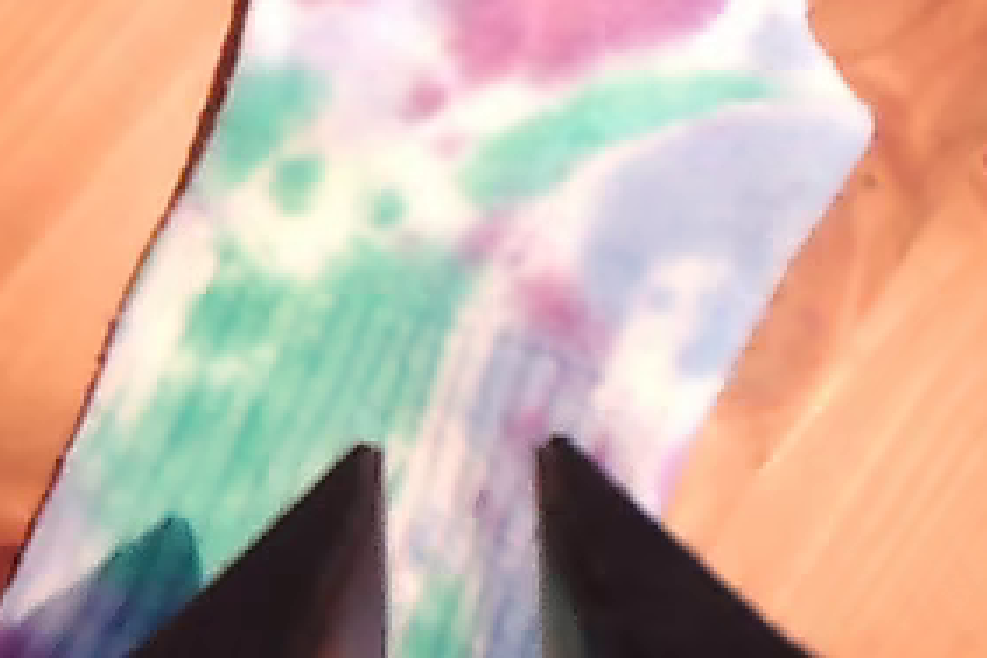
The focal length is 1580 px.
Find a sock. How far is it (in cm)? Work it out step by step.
Pixel: (533, 141)
Endpoints: (247, 15), (833, 192)
Apparent size = sqrt((833 - 247)^2 + (192 - 15)^2) = 612 px
Real size: about 7.7 cm
Distance = focal length * real size / apparent size = 1580 * 7.7 / 612 = 19.9 cm
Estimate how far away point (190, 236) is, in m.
0.199
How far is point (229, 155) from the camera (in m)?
0.199
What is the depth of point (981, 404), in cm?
21.7
